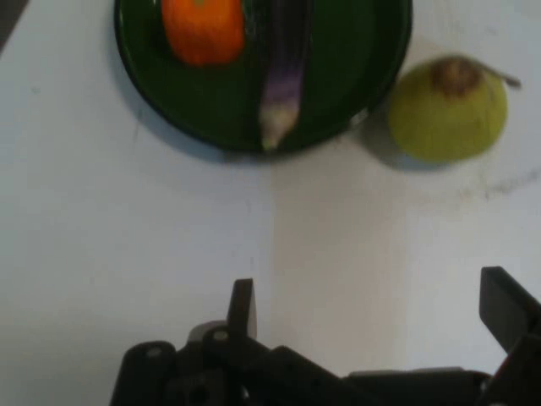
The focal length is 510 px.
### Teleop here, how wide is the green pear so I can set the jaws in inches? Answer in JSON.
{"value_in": 3.0}

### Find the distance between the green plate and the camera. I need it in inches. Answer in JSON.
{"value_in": 15.8}

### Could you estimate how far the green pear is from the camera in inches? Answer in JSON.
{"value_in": 12.4}

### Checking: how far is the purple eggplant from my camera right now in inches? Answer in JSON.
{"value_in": 14.4}

